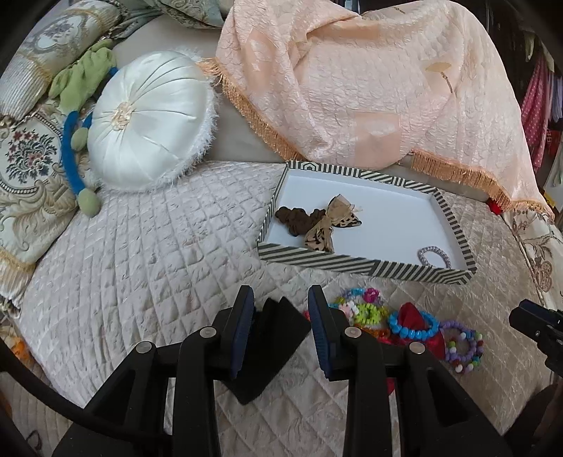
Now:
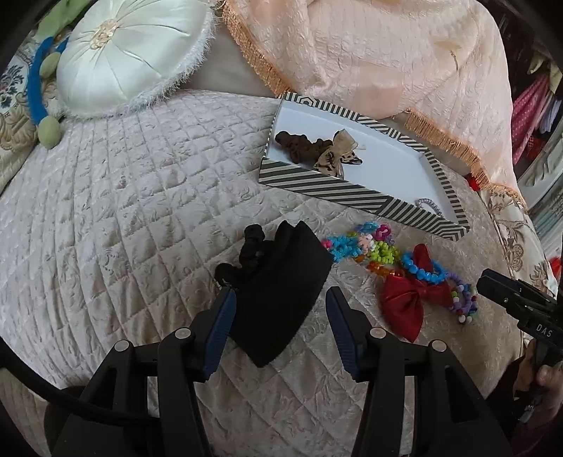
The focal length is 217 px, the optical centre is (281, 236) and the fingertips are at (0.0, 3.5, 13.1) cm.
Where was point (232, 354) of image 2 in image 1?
[225, 393]
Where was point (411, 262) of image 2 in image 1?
[395, 322]
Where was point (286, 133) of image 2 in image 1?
[285, 208]
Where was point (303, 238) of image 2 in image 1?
[280, 312]
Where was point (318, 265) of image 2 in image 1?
[293, 333]
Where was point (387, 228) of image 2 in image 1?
[374, 290]
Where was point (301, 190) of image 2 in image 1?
[296, 263]
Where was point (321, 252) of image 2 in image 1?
[299, 322]
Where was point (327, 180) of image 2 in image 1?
[315, 254]
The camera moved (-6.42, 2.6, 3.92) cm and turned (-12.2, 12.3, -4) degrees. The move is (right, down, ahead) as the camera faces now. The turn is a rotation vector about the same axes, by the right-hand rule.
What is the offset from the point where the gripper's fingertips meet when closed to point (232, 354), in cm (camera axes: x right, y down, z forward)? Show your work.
Same point in image 1: (225, 393)
Lens distortion: too large to triangulate
Depth by eye ~ 13.7 cm
Right of the camera ~ -3.6 cm
Down from the camera ~ 8.6 cm
From the fingertips = (right, down, depth) - fingertips = (-3.6, 8.6, 13.7) - (0.0, 3.5, 13.1) = (-3.6, 5.1, 0.6) cm
Between the fingers? no
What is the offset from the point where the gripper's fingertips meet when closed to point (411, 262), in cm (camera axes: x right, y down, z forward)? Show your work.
Same point in image 1: (395, 322)
Lens distortion: noticeable, but triangulation still works here
Corrected for the turn = (395, 322) rotated by (12.2, -12.3, 4) degrees = (332, 273)
Disparity in x = 332 - 411 = -79 px
Pixels from centre = 332 - 281 = 51 px
Depth = (focal length * move right - pixels from centre * move ahead) / disparity = (217 * (-6.42) - 51 * 3.92) / (-79) = (-1393.14 - 199.92) / (-79) = -1593.06 / (-79) = 20.2 cm
Right of the camera ~ 13.9 cm
Down from the camera ~ 2.9 cm
From the fingertips = (right, down, depth) - fingertips = (13.9, 2.9, 20.2) - (0.0, 3.5, 13.1) = (13.9, -0.6, 7.1) cm
Between the fingers? no
